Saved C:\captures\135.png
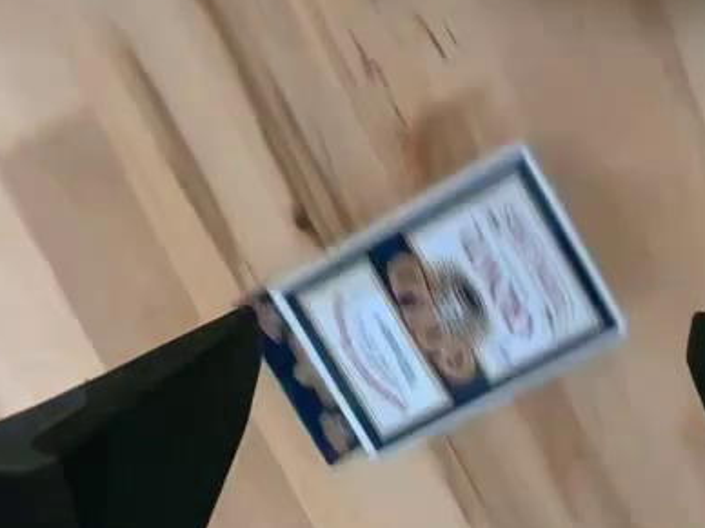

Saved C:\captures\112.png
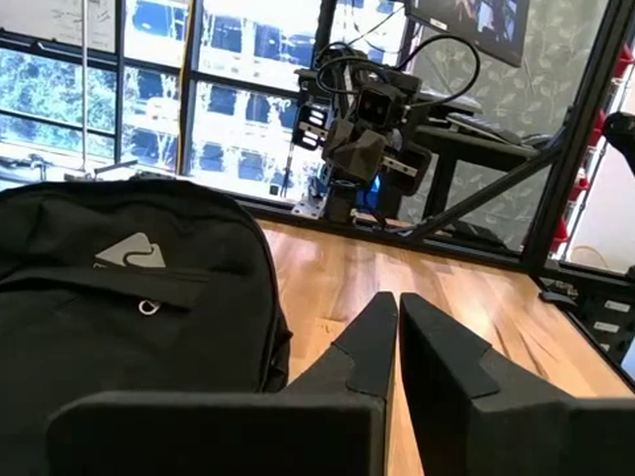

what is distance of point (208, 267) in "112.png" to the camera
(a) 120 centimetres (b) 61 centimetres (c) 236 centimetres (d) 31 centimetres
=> d
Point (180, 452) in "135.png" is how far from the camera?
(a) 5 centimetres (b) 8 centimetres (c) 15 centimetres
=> b
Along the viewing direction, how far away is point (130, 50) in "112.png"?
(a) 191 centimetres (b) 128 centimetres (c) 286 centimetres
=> c
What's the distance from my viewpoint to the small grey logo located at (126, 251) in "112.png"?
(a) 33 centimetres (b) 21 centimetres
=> a
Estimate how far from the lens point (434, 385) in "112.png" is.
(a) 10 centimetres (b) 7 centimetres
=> b
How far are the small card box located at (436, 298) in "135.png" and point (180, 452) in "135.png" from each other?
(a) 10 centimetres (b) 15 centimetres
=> a
